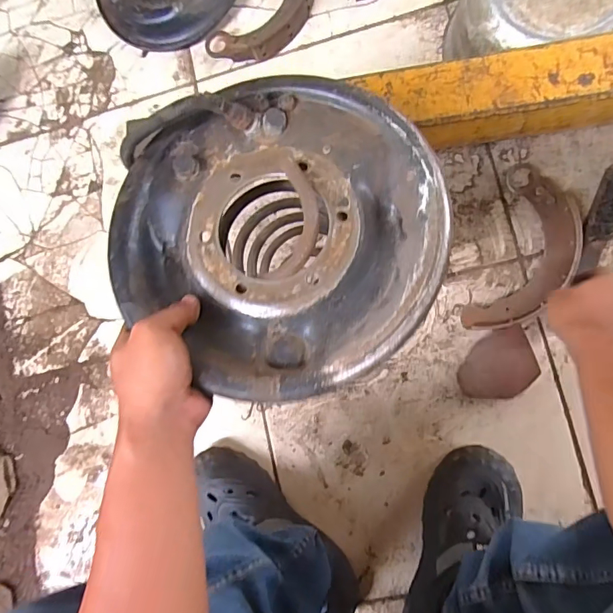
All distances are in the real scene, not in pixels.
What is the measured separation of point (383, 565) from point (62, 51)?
3.106ft

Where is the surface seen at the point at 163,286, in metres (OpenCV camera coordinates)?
(-0.119, -0.017, 0.369)

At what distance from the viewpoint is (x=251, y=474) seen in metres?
0.604

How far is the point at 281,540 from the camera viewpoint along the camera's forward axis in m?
0.505

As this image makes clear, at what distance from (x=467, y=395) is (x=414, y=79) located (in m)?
0.393

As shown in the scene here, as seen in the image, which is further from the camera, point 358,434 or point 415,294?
point 358,434

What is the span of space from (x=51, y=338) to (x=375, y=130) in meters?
0.618

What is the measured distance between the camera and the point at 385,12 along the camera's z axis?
0.667 meters

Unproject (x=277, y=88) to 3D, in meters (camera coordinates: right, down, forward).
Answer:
(-0.025, -0.187, 0.381)

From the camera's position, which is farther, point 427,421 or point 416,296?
point 427,421

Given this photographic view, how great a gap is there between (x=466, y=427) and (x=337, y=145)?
16.85 inches

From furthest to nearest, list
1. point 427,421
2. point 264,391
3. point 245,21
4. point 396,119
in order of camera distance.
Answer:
point 245,21
point 427,421
point 396,119
point 264,391

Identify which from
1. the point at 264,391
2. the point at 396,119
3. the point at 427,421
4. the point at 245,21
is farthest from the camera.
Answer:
the point at 245,21

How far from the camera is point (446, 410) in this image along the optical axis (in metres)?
0.610

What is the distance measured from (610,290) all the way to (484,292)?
7.90 inches

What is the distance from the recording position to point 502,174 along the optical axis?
2.037 ft

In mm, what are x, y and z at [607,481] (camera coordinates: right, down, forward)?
(200, 116, 295)

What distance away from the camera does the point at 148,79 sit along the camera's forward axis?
0.723m

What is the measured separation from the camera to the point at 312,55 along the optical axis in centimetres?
67.5

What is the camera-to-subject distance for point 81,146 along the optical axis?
736 mm

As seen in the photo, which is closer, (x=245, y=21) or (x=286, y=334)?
(x=286, y=334)

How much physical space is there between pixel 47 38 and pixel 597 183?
0.894 meters

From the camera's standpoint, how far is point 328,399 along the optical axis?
632 mm
